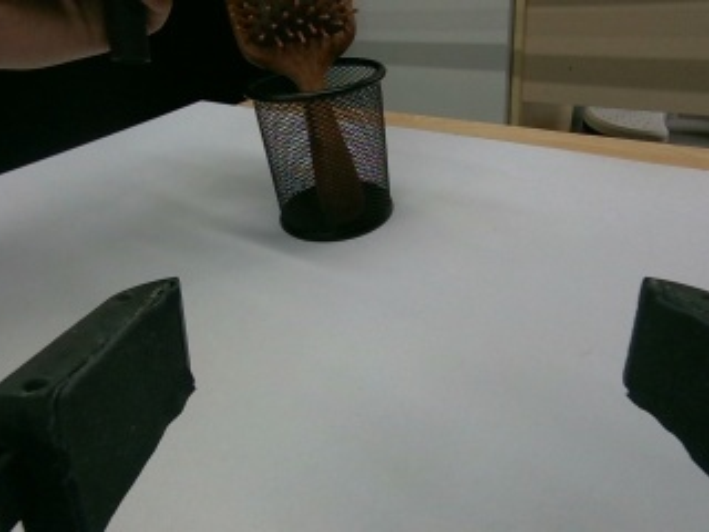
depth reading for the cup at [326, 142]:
0.287 meters
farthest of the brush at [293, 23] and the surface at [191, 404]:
the brush at [293, 23]
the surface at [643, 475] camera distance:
0.167 meters
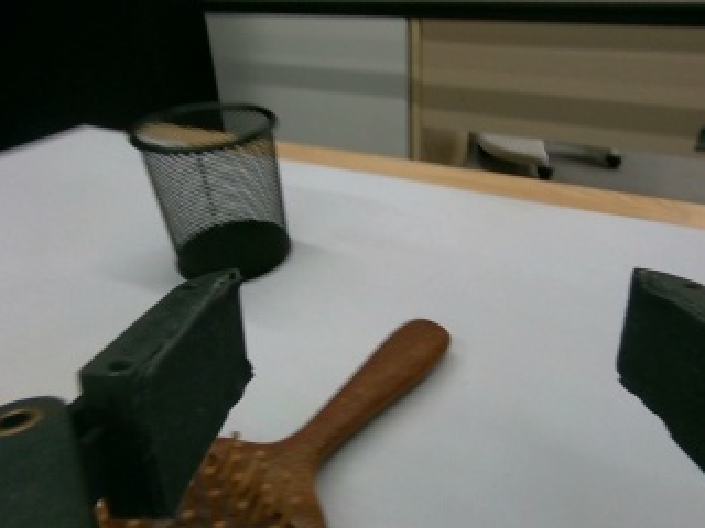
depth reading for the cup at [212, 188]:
0.291 meters
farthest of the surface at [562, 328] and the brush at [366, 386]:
the surface at [562, 328]
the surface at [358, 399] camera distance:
0.219 meters
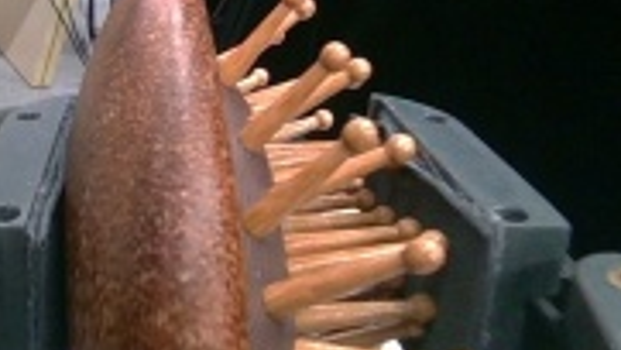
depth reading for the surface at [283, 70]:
1.552 meters
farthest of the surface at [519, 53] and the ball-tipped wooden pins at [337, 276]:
the surface at [519, 53]
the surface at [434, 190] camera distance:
0.094 meters
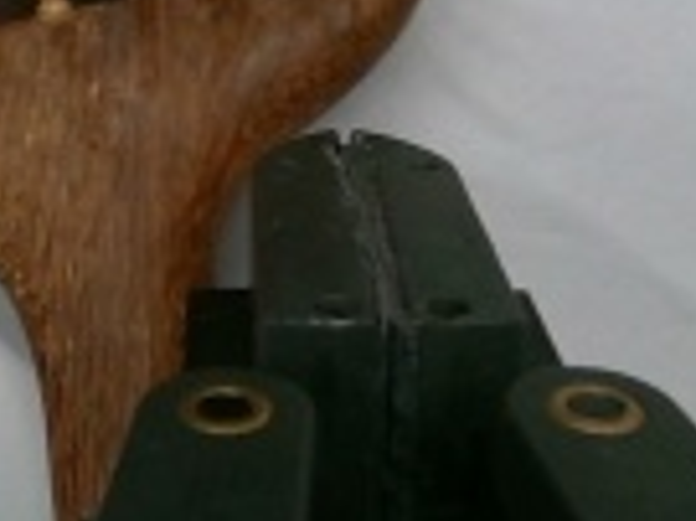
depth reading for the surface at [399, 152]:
0.098 meters
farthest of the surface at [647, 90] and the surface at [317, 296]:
the surface at [647, 90]
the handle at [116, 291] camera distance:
0.092 meters
